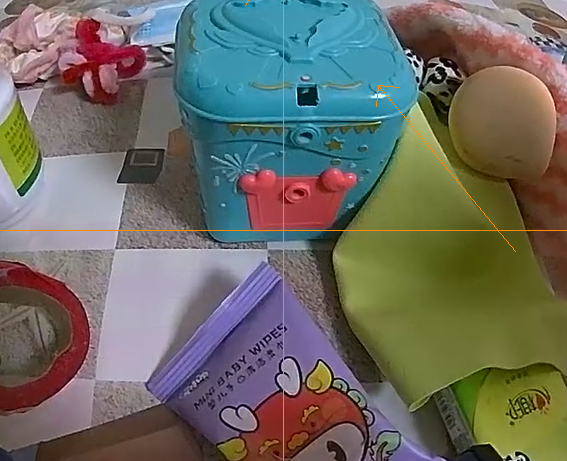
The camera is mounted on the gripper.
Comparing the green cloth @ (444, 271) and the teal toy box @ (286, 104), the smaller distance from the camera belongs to the teal toy box.
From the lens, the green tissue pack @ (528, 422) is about 154 millimeters away.
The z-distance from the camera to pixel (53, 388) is 160 millimeters.
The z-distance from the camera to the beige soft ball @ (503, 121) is 204 millimeters.
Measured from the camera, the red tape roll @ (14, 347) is 184 millimeters away.
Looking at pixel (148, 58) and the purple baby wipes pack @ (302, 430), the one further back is pixel (148, 58).
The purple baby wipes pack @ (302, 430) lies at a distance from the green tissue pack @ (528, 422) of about 81 millimeters.
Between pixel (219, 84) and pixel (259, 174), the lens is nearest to pixel (219, 84).
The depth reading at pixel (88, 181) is 241 millimeters.
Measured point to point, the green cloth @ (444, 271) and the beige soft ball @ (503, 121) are 70 millimeters apart.
